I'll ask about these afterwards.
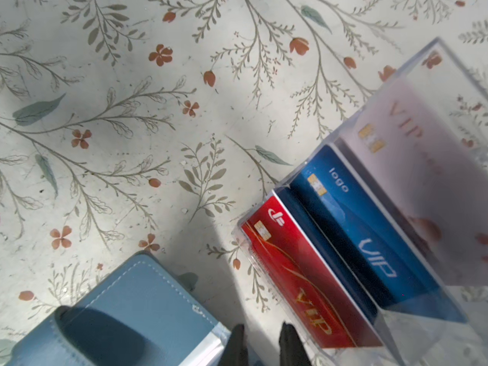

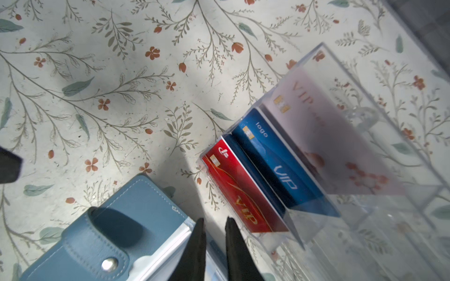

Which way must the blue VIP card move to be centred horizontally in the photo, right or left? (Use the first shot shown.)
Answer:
left
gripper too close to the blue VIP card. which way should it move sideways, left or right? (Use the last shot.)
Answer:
left
